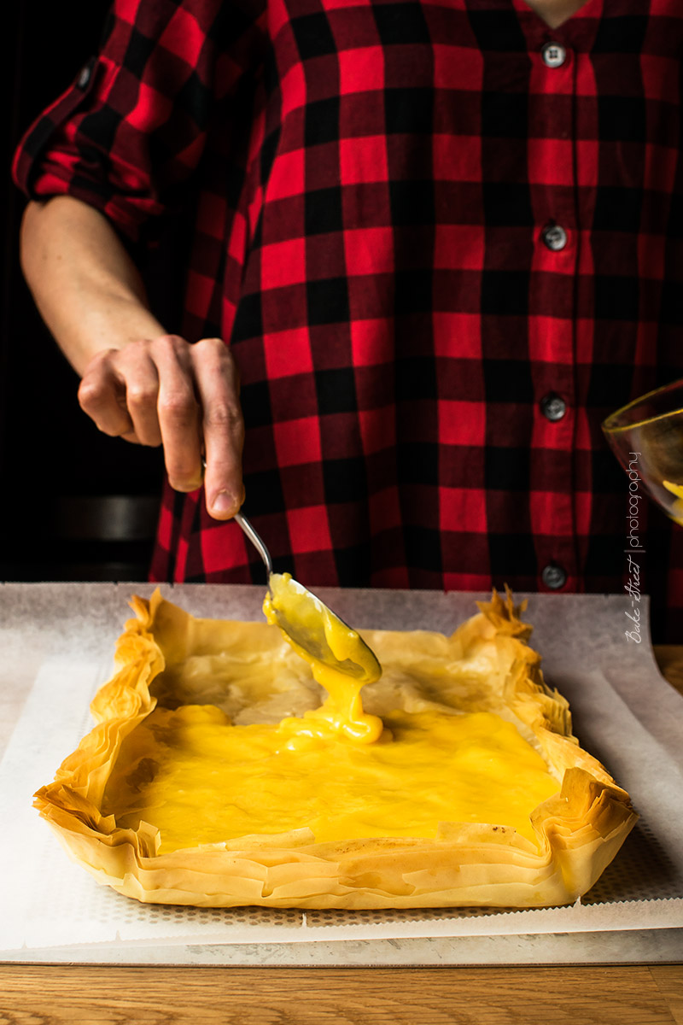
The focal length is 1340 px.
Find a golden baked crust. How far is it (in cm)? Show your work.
Pixel: (338, 866)
Edges: (72, 755), (625, 793)
Apparent size = √((625 − 72)² + (793 − 755)²) = 554 px
Real size ≈ 21.4 cm
Distance = focal length × real size / apparent size = 1340 × 21.4 / 554 = 51.8 cm
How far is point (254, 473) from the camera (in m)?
0.765
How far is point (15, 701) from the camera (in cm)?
63.6
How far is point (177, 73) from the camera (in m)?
0.734
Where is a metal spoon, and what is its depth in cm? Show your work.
Pixel: (313, 621)
Edges: (236, 514), (369, 681)
Apparent size = √((369 − 236)² + (681 − 514)²) = 213 px
Real size ≈ 10.0 cm
Distance = focal length × real size / apparent size = 1340 × 10.0 / 213 = 62.9 cm
